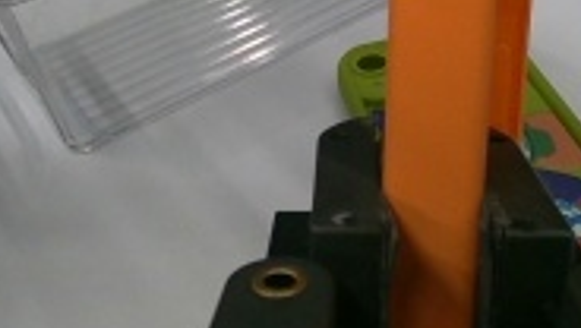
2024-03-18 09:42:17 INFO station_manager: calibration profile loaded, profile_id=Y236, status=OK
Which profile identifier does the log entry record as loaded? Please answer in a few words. Profile identifier Y236
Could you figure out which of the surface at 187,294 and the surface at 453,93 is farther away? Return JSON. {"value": "surface at 187,294"}
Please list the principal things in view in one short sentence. The view contains a clear ribbed plastic container, a green item with a hole and a colourful pattern, upright orange parts, and black parts, one with a brass-coloured ring, over a pale surface.
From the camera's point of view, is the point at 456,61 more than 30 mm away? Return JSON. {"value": true}
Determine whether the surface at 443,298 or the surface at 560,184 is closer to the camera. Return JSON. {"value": "surface at 443,298"}
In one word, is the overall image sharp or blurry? Blurry
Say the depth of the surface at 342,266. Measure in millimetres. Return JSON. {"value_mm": 74}
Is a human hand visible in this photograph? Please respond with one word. No
